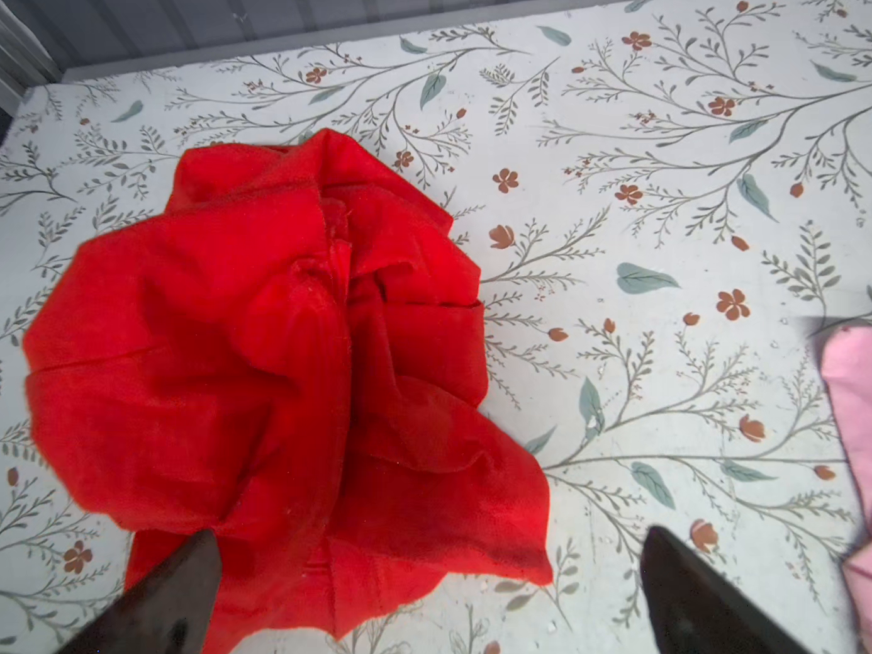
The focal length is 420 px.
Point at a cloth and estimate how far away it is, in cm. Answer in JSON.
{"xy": [258, 382], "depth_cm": 17.3}
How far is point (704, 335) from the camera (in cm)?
21.9
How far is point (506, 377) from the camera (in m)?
0.224
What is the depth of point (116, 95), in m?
0.345
